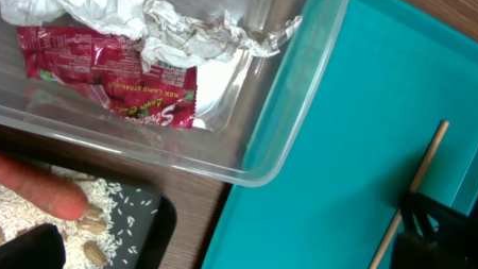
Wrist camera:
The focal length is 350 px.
The gripper's remaining advance to be level with the stick is 28 centimetres.
The off-center distance of the stick from the gripper centerline is 25 centimetres to the right.
Along the tool axis, the carrot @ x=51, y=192 sits beyond the tool tip by 14 centimetres.
In the left-right direction, the carrot is displaced from the claw by 14 centimetres to the left.
